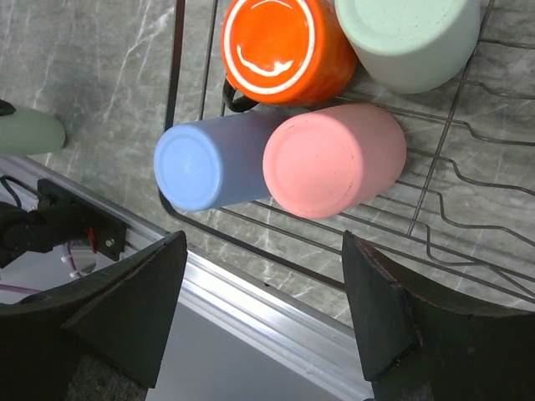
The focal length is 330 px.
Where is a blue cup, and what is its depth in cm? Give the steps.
Position in the image: (206, 159)
Edge pixels: (216, 118), (231, 204)
Apparent span = √((231 − 216)² + (204 − 118)²) = 87 px
True span ≈ 6.0 cm
Distance = focal length × true span ÷ apparent span = 330 × 6.0 ÷ 87 = 22.8 cm
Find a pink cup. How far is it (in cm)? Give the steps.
Position in the image: (331, 158)
Edge pixels: (319, 111), (350, 206)
Apparent span = √((350 − 319)² + (206 − 111)²) = 100 px
True span ≈ 5.5 cm
Distance = focal length × true span ÷ apparent span = 330 × 5.5 ÷ 100 = 18.1 cm
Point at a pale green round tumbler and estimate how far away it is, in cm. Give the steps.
Position in the image: (30, 131)
Edge pixels: (33, 109), (33, 154)
Apparent span = 154 − 109 = 45 px
True span ≈ 6.3 cm
Distance = focal length × true span ÷ apparent span = 330 × 6.3 ÷ 45 = 46.2 cm
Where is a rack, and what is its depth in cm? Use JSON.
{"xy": [456, 220], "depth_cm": 30.0}
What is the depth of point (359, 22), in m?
0.16
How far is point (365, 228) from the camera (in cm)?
33.8
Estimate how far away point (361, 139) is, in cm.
17.5
